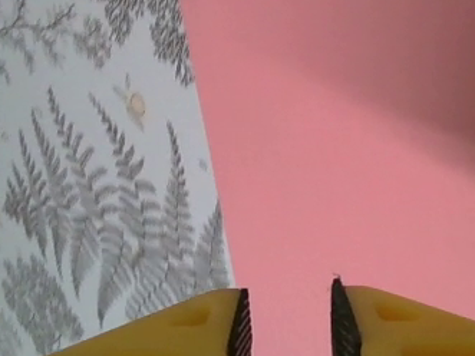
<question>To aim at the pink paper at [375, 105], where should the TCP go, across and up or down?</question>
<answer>right by 20 millimeters / up by 16 millimeters</answer>
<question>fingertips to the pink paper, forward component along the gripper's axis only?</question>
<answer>47 millimeters</answer>
